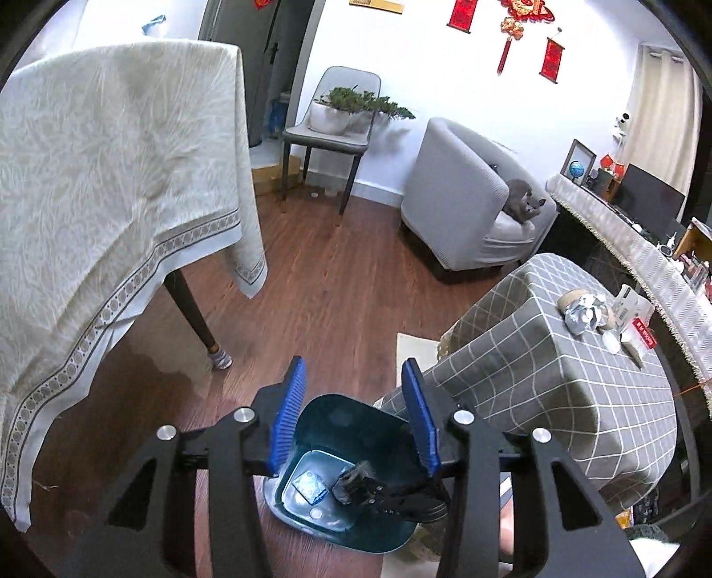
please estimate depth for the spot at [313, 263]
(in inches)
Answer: 43.1 in, roughly.
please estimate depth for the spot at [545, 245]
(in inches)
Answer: 57.0 in, roughly.
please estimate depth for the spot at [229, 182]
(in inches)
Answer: 12.3 in, roughly.
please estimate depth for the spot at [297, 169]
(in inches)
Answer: 61.1 in, roughly.
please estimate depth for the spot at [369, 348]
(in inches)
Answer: 33.4 in, roughly.
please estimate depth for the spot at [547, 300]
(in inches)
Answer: 12.2 in, roughly.
